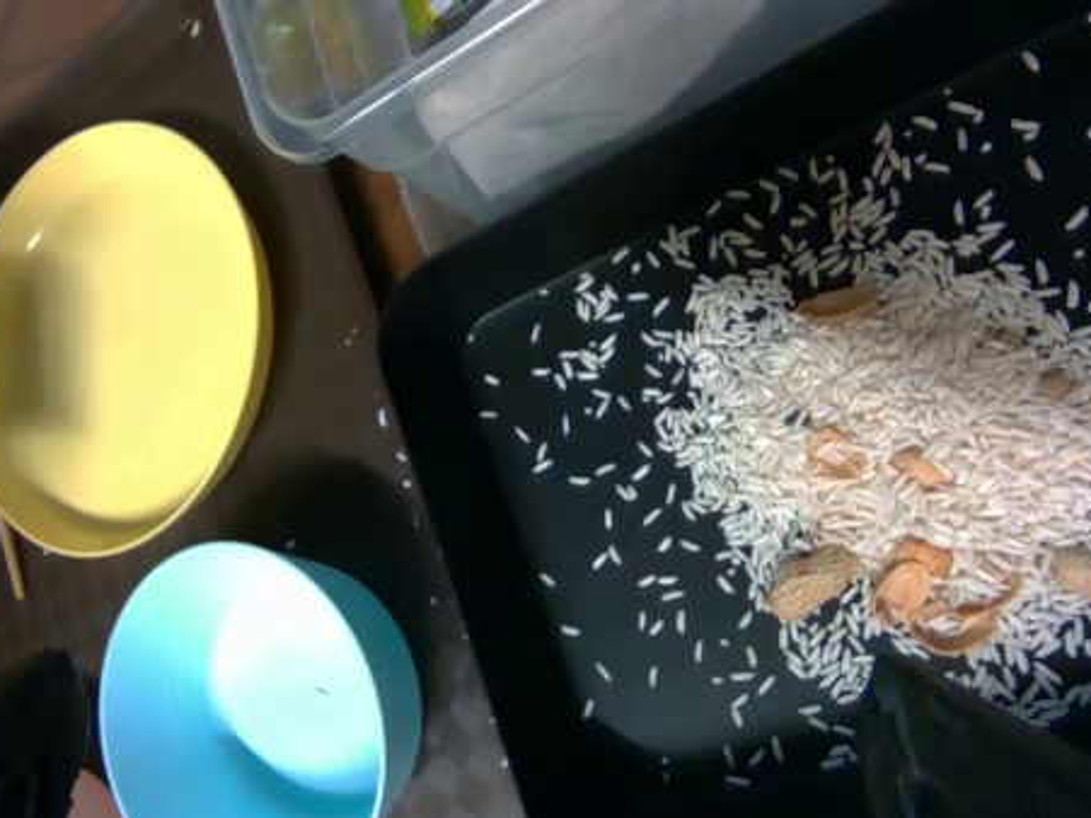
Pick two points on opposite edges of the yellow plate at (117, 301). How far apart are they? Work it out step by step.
Real size ≈ 18.0 cm
Opposite edges: (113, 124), (113, 552)
Size in the image = 552 - 124 = 428 px
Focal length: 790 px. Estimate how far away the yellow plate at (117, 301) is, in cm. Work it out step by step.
Depth = focal length · real size / size in the image = 790 · 18.0 / 428 = 33.2 cm
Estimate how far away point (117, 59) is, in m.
0.353
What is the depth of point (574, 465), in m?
0.253
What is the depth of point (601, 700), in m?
0.245
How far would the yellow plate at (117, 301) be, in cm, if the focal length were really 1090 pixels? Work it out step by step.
Depth = focal length · real size / size in the image = 1090 · 18.0 / 428 = 45.8 cm
